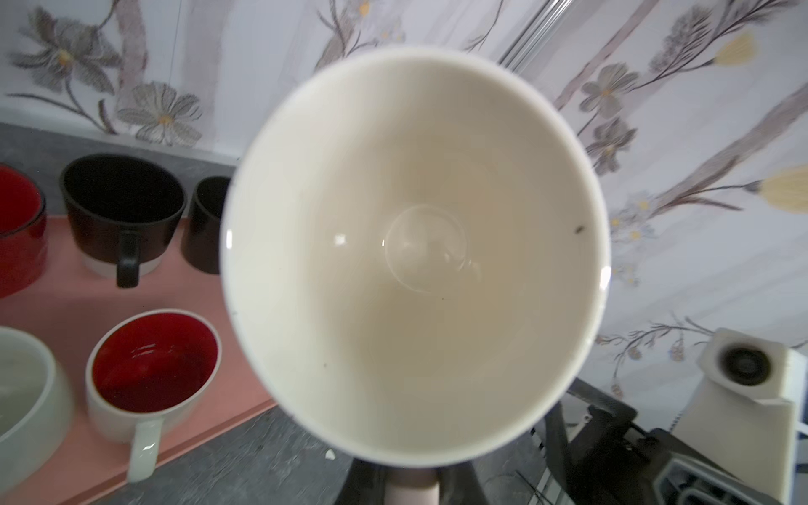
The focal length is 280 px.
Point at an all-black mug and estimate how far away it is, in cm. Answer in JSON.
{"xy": [124, 197], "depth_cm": 30.5}
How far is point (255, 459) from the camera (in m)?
0.300
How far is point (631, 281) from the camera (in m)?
0.568
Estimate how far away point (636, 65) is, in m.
0.556
